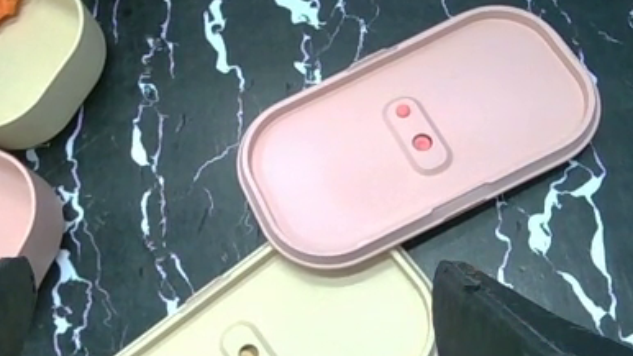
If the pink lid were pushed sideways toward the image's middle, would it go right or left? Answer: left
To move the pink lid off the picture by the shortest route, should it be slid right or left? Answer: right
